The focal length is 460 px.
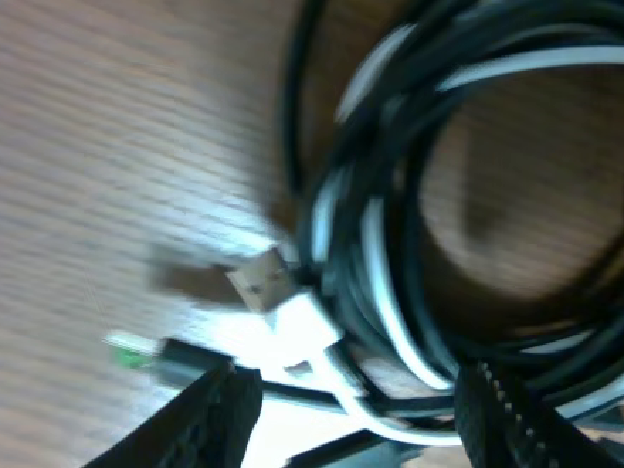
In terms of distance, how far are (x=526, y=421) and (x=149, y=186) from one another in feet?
0.32

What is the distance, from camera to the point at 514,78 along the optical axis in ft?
0.33

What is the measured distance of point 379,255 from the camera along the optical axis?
0.10 m

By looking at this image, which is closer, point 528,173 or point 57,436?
point 528,173

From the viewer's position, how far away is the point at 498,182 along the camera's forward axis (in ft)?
0.36

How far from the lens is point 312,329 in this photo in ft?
0.35

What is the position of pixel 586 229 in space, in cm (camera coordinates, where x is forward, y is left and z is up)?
(11.3, -7.2, 0.1)

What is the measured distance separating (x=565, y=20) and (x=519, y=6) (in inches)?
0.45

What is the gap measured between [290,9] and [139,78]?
0.124 ft

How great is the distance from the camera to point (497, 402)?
8.0 centimetres

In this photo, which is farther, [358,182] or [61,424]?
[61,424]

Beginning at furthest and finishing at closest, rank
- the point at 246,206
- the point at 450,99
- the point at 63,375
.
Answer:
the point at 63,375 > the point at 246,206 > the point at 450,99

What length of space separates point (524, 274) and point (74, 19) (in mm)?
124

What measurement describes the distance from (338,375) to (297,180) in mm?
49

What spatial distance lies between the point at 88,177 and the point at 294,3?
6.5cm

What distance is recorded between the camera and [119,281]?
0.13 m

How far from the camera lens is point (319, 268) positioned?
0.347 feet

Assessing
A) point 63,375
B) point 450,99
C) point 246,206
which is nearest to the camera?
point 450,99

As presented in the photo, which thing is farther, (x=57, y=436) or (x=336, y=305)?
(x=57, y=436)

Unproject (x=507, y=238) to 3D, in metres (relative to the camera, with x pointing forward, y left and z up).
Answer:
(0.116, -0.051, -0.001)

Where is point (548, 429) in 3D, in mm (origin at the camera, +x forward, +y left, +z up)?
(64, -35, -29)

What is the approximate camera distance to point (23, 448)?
155mm

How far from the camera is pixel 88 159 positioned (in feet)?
0.39
